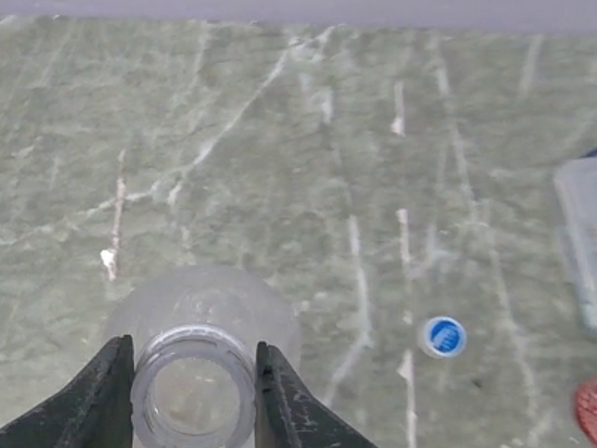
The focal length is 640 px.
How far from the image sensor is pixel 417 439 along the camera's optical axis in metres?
0.473

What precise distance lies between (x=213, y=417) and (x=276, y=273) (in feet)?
1.169

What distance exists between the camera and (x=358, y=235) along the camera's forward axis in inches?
20.14

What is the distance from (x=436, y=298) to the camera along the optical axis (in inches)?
19.92

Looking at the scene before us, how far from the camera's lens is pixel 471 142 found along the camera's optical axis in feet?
1.798

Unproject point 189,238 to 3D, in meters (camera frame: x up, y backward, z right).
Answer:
(-0.012, -0.492, -0.085)

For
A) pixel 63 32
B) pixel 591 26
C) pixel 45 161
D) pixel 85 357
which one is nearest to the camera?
pixel 85 357

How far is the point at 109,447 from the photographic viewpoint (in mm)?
89

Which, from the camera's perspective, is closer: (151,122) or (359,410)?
(359,410)

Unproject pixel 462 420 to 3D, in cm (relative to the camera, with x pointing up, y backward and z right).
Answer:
(-14.6, -48.1, 12.1)

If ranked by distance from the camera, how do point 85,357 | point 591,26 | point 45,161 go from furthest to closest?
1. point 591,26
2. point 45,161
3. point 85,357

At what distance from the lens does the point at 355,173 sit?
52.6 cm

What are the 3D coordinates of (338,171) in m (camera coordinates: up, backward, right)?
(0.040, -0.525, 0.030)

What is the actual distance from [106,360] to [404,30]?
0.502m

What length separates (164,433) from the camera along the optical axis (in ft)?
0.447

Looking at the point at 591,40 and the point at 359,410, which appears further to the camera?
the point at 591,40

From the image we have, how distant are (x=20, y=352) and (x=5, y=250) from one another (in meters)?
0.079

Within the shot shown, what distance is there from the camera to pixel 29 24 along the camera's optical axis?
1.721 feet

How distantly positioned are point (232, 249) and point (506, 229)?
0.715 feet

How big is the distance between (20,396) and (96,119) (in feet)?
0.732

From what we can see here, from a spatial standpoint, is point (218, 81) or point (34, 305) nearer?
point (34, 305)

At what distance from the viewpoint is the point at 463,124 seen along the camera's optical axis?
21.72 inches

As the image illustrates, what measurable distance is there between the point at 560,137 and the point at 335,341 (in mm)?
255
